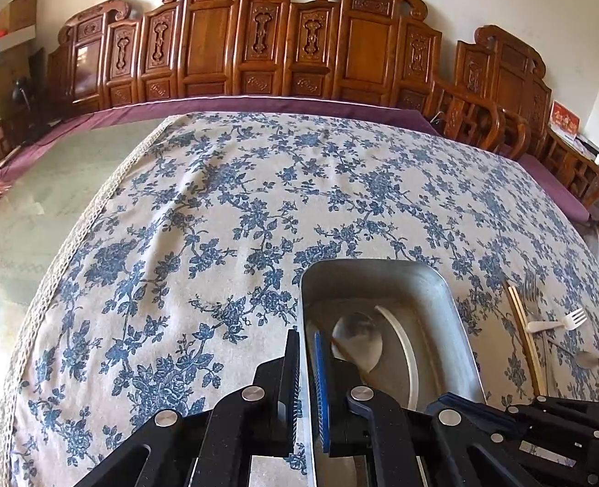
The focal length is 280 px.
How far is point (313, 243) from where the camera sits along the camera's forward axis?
11.94 inches

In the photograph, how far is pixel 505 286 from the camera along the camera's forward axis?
283 millimetres

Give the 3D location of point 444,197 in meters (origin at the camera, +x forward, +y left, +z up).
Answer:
(0.408, -0.231, 0.077)

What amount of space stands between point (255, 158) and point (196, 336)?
0.303 meters

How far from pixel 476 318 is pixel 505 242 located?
18.3cm

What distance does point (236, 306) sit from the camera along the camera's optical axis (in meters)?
0.240

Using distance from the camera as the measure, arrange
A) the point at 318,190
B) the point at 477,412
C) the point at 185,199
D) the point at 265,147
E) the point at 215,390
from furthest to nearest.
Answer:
1. the point at 265,147
2. the point at 318,190
3. the point at 185,199
4. the point at 215,390
5. the point at 477,412

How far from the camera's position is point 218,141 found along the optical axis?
47.4 cm

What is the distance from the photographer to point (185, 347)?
20.5 cm

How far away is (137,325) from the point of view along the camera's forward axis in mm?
213

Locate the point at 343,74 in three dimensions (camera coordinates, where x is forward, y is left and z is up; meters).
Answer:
(1.075, -0.186, 0.750)

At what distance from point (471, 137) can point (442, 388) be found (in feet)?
3.031

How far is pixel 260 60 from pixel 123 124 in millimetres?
740

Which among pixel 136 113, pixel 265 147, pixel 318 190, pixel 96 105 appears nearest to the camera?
pixel 318 190

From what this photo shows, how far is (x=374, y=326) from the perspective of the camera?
232 mm

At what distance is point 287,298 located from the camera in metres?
0.250

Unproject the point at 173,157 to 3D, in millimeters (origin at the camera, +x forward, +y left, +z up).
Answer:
(429, 214, 150)

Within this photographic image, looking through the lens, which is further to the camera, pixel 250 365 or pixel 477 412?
pixel 250 365

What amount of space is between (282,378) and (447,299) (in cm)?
17.2

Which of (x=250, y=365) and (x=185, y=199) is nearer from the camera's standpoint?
(x=250, y=365)

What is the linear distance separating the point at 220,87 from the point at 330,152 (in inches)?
36.43

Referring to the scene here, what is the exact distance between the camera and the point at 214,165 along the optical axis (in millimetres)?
409

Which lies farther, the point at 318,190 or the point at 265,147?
the point at 265,147
